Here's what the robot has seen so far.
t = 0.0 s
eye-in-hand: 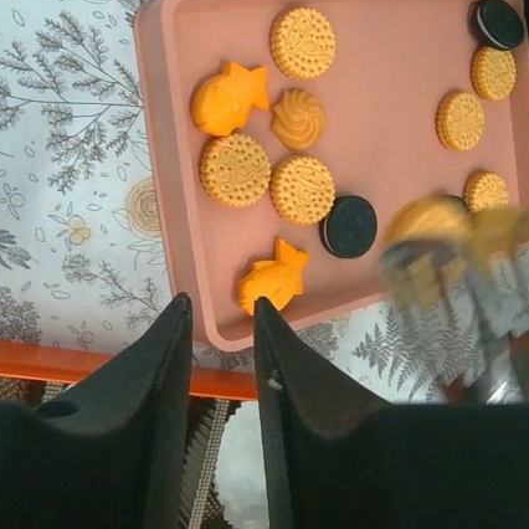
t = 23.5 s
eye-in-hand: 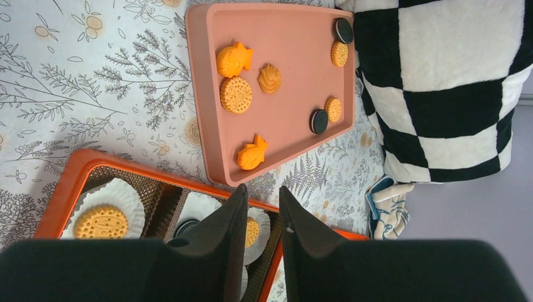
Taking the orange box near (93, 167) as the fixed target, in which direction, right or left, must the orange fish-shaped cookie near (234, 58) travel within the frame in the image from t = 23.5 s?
left
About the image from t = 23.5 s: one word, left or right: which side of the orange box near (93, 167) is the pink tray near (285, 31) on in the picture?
right
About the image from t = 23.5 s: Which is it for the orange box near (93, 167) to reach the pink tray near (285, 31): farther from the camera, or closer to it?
farther
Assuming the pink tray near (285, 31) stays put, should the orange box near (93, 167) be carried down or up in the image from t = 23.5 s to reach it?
up
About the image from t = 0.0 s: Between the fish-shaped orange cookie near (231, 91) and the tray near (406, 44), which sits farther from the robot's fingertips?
the tray
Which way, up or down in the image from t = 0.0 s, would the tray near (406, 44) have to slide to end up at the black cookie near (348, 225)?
down
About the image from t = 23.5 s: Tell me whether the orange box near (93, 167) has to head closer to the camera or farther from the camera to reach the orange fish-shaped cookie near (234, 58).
farther
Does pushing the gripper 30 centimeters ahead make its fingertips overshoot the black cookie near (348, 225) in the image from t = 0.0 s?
yes
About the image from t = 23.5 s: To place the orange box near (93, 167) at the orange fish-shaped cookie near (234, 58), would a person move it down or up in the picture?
up
